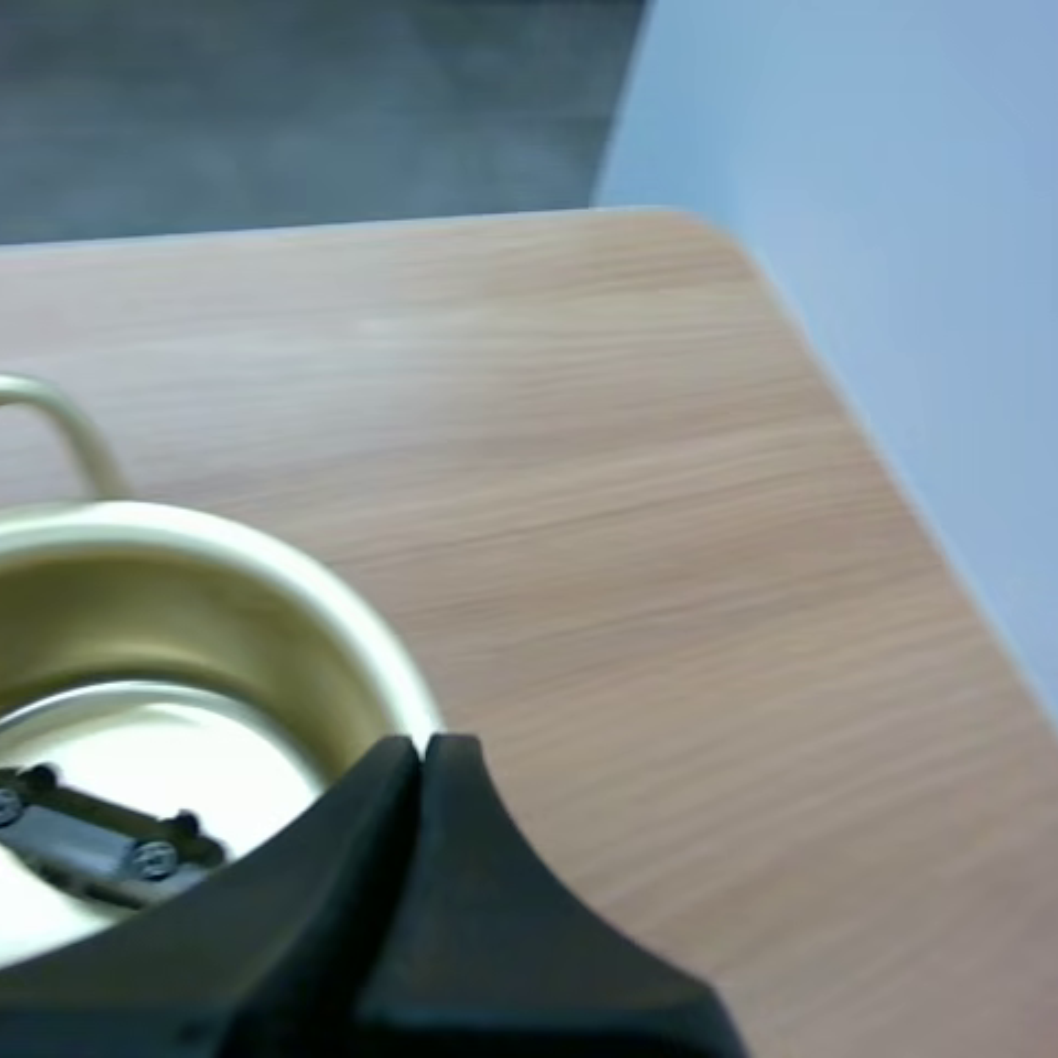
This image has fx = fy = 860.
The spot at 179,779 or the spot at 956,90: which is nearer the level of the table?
the spot at 179,779

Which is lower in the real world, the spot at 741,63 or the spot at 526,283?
the spot at 526,283

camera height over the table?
0.260 m

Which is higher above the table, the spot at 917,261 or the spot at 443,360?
the spot at 917,261

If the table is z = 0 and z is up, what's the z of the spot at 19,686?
0.026 m

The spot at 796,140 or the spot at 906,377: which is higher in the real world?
the spot at 796,140

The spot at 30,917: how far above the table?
0.016 m

